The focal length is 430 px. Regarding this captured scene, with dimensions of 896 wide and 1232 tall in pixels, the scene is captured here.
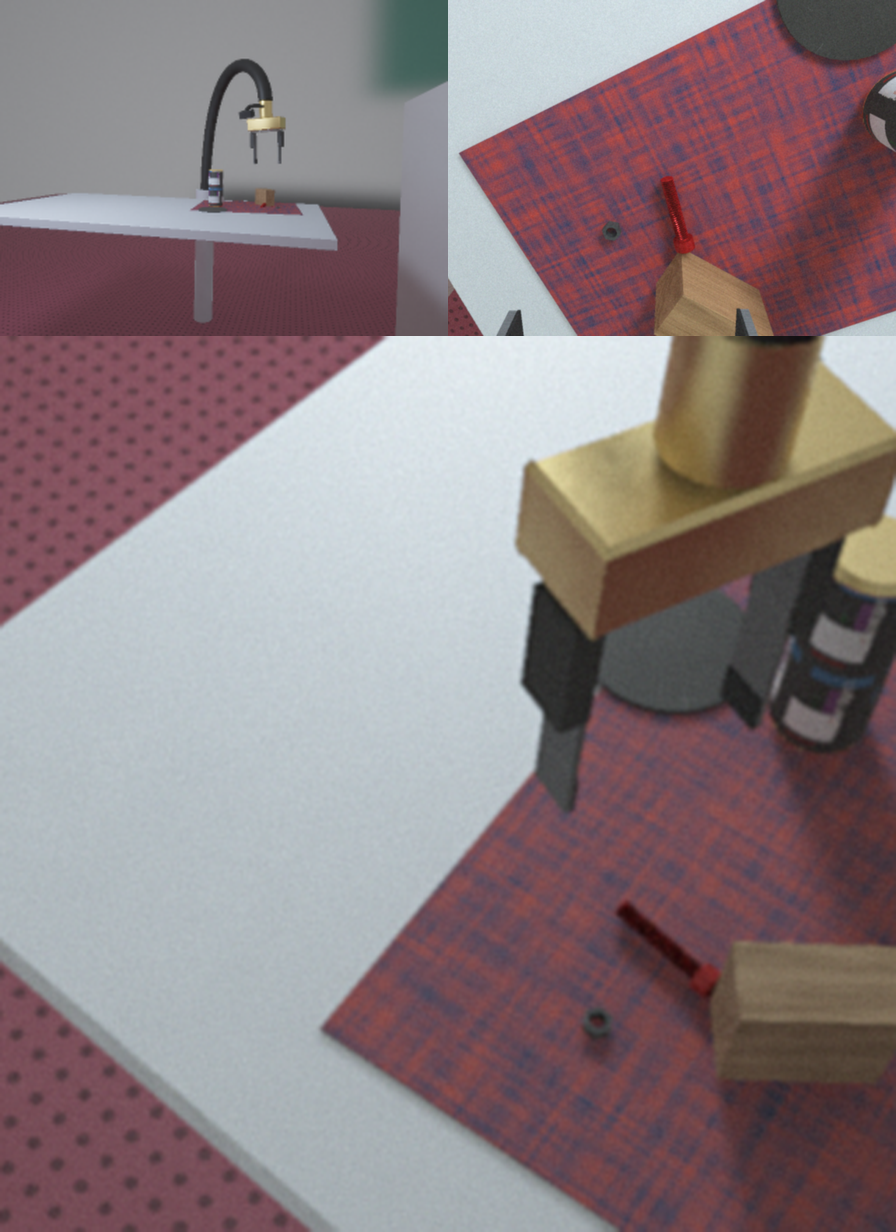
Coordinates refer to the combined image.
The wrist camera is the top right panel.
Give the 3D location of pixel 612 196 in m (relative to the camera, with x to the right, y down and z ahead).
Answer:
(-0.046, 0.022, 0.331)

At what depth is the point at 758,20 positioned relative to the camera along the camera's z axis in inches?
11.37

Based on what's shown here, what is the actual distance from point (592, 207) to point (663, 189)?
0.195 feet

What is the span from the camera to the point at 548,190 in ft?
1.078

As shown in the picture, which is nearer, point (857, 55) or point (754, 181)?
point (857, 55)

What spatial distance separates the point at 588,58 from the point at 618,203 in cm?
11.1

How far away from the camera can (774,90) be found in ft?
0.999

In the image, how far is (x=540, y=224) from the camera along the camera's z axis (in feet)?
1.110

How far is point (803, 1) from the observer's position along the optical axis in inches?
11.07

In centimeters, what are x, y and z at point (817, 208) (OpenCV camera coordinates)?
(11.0, 3.0, 33.5)

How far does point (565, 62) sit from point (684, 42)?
0.275ft

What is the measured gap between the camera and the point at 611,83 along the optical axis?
0.301 metres

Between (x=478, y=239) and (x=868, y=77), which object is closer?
(x=868, y=77)

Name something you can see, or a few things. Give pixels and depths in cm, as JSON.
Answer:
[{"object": "bolt", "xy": [677, 217], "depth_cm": 32.4}, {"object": "block", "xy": [704, 301], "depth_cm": 29.7}, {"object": "nut", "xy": [609, 235], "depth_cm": 33.8}]

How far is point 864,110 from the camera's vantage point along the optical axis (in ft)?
0.994

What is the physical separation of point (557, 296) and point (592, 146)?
0.451 ft

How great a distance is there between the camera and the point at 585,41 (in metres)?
0.294
